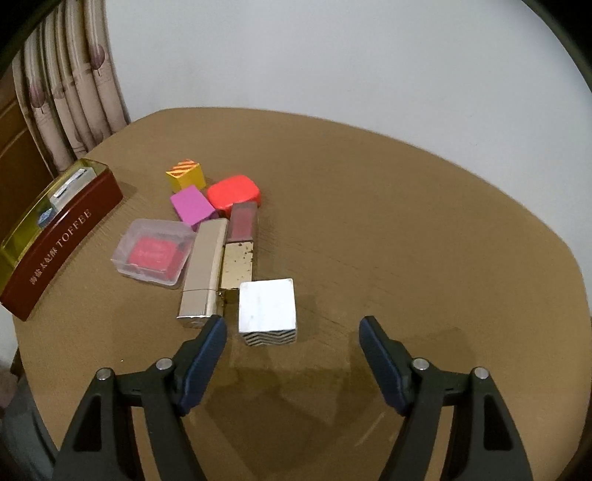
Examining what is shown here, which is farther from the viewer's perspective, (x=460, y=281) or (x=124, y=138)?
(x=124, y=138)

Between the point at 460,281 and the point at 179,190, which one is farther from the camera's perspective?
the point at 179,190

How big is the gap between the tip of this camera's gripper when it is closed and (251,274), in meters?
0.039

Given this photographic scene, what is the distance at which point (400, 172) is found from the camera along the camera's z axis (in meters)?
0.251

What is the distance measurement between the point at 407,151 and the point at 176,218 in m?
0.321

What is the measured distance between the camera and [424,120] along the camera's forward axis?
0.280 metres

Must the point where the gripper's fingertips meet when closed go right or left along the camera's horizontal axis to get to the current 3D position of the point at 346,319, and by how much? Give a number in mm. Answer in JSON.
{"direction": "right", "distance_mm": 33}

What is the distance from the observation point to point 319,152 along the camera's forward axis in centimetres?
27.6

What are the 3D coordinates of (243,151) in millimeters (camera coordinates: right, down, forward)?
(-68, -135, 281)

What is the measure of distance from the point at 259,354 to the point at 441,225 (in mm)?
203

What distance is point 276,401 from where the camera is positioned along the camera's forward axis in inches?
4.42

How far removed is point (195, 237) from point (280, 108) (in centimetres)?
36.5

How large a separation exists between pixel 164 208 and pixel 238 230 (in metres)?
0.110

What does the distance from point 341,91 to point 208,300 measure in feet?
1.255

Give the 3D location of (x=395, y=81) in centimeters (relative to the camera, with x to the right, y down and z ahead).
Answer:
(15.8, -26.8, 25.8)

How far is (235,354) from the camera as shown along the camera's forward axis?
0.426ft

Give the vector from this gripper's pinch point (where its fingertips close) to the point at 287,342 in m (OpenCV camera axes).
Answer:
(-0.006, 0.018, 0.002)

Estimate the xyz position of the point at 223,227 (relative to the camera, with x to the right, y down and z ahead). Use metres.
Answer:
(-0.054, -0.019, 0.167)

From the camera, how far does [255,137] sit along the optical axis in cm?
30.8

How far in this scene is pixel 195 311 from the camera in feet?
0.412

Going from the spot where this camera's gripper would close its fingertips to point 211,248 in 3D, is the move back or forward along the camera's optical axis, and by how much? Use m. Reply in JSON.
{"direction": "forward", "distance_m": 0.025}

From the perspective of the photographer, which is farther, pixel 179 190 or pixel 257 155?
pixel 257 155

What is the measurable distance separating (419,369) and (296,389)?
76 millimetres

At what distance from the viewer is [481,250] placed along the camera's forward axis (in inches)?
6.90

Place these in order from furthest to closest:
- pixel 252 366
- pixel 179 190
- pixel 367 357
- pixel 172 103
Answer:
1. pixel 172 103
2. pixel 179 190
3. pixel 252 366
4. pixel 367 357

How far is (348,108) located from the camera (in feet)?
1.097

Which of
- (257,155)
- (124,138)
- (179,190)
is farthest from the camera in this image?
(124,138)
